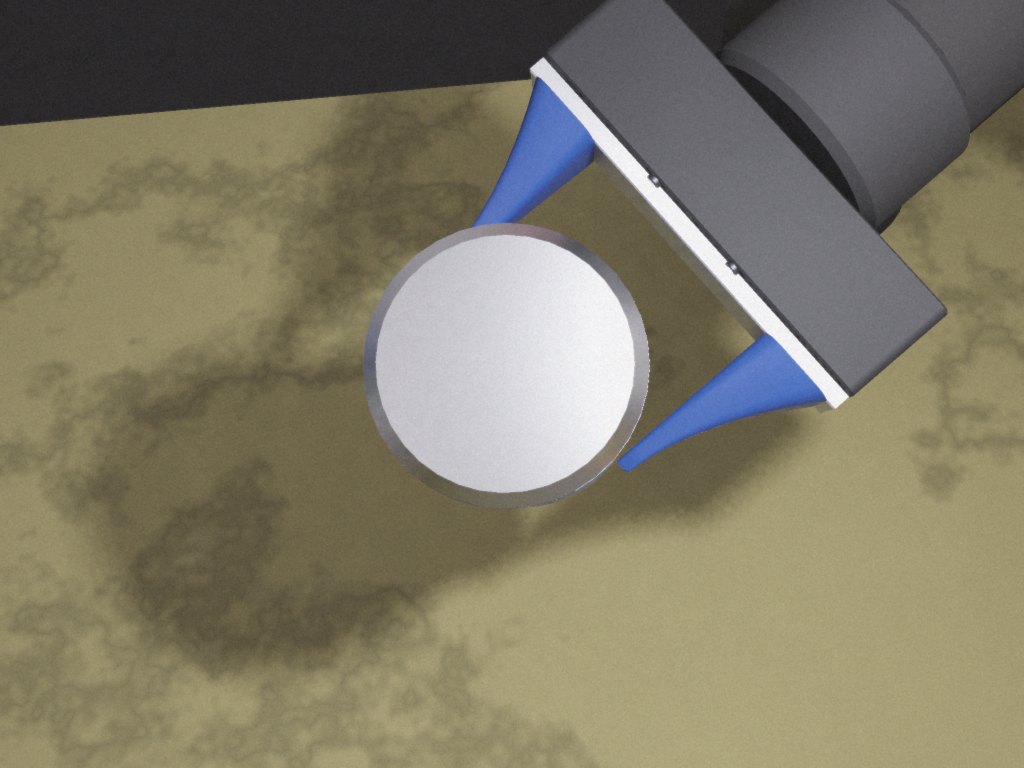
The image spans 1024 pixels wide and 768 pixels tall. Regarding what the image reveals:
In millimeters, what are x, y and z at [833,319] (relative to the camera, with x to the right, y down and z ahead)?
(91, -18, 373)

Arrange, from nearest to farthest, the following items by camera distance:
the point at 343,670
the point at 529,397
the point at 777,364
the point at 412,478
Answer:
the point at 529,397 → the point at 777,364 → the point at 343,670 → the point at 412,478

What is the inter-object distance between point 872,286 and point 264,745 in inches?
13.08

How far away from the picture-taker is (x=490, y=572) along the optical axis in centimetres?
60.0

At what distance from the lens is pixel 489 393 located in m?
0.34

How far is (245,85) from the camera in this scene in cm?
195.5

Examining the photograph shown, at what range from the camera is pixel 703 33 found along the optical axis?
78.93 inches

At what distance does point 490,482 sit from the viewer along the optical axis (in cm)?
33.3

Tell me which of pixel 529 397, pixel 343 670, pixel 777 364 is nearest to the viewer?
pixel 529 397

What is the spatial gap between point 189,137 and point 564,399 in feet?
1.54

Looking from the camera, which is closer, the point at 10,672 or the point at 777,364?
the point at 777,364

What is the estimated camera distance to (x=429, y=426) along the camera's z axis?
335mm

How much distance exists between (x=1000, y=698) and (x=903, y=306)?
270 millimetres

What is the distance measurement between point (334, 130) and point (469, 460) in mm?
447

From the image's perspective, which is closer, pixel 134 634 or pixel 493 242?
pixel 493 242

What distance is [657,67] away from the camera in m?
0.38

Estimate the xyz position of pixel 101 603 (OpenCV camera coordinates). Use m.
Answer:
(-0.185, 0.099, 0.594)

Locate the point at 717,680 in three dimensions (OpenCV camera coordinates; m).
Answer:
(0.089, 0.129, 0.573)

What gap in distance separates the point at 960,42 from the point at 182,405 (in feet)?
1.37

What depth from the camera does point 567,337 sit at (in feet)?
1.10

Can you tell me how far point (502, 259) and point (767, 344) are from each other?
0.09 metres

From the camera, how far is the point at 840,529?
2.003ft
